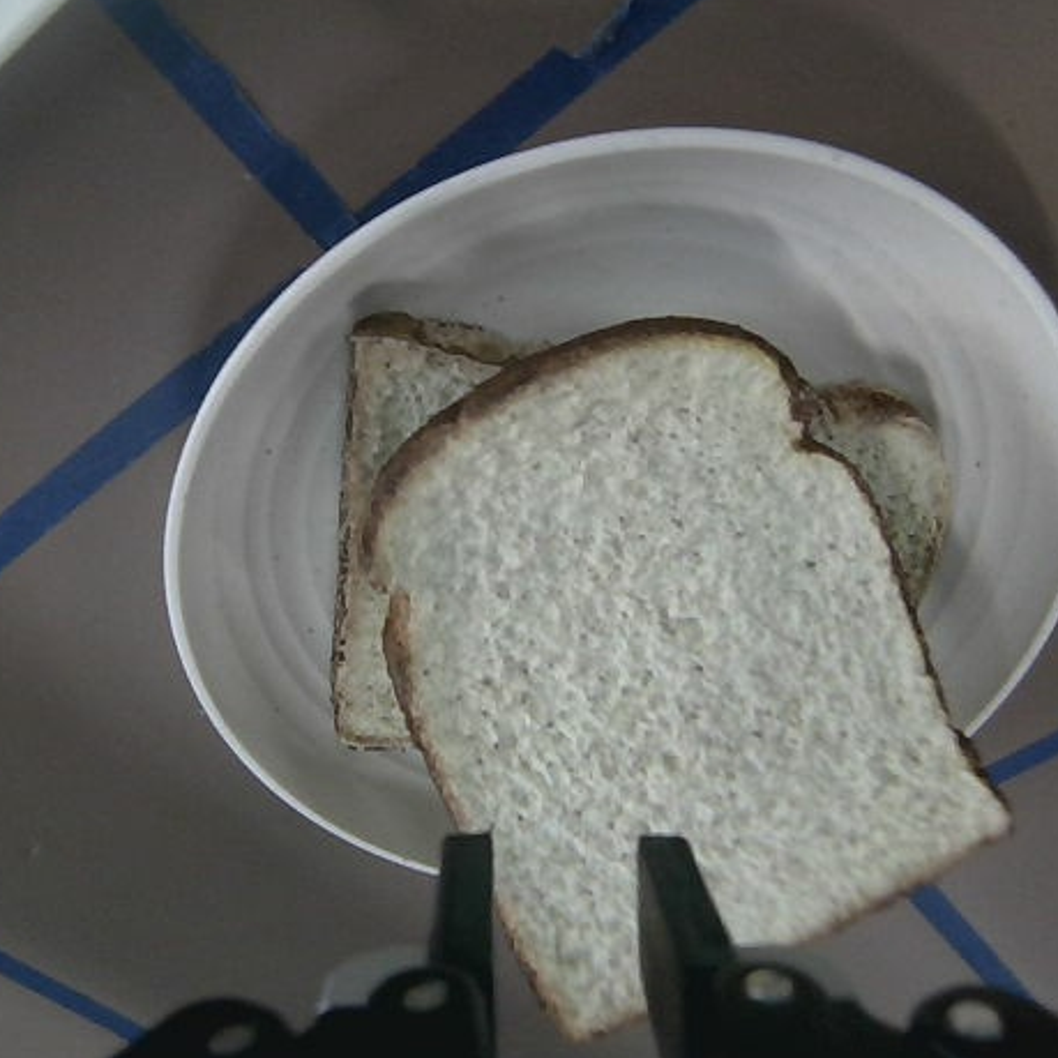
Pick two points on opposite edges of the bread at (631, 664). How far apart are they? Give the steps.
Real span ≈ 9.8 cm
Edge pixels: (425, 758), (887, 548)
Span in pixels = √((887 - 425)² + (758 - 548)²) = 507 px
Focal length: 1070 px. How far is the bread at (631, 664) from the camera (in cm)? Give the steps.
Distance from the camera = focal length × real span / span in pixels = 1070 × 9.8 / 507 = 20.7 cm
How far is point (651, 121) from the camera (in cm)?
19.9
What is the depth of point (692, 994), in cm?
11.9
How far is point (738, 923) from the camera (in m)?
0.214
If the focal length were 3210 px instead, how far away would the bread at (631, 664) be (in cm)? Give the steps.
Distance from the camera = focal length × real span / span in pixels = 3210 × 9.8 / 507 = 62.0 cm
